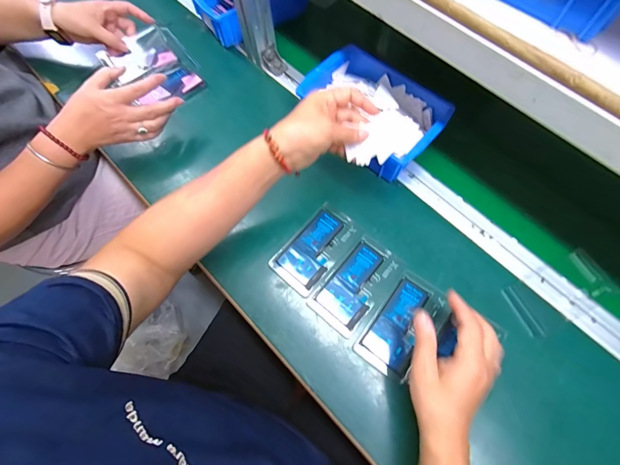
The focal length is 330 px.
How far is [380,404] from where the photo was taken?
38.8 cm

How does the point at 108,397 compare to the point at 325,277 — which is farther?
the point at 325,277

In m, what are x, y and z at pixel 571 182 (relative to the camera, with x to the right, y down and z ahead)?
(0.618, -0.119, 0.766)

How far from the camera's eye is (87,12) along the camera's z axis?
21.06 inches

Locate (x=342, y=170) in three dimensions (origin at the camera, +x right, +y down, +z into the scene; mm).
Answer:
(54, -103, 541)

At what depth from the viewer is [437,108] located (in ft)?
1.59

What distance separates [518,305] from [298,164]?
335mm

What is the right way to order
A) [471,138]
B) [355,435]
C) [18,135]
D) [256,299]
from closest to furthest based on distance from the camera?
1. [355,435]
2. [256,299]
3. [18,135]
4. [471,138]

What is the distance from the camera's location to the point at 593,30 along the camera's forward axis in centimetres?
26.5

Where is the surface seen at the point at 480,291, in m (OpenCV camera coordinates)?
(0.225, 0.078, 0.429)

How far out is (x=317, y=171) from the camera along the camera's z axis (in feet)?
1.80

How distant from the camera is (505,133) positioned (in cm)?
84.7

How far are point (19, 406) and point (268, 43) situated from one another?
56.2cm

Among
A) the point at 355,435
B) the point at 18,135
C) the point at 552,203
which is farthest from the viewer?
the point at 552,203

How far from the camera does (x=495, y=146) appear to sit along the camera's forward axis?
87.7 centimetres

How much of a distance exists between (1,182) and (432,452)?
61.2 cm

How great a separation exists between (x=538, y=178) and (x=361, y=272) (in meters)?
0.67

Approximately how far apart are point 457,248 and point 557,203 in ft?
1.74

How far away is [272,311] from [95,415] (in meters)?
0.23

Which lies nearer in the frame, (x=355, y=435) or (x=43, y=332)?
(x=43, y=332)

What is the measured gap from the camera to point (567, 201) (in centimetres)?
77.6

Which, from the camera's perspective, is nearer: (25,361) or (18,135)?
(25,361)

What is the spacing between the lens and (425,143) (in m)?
0.44
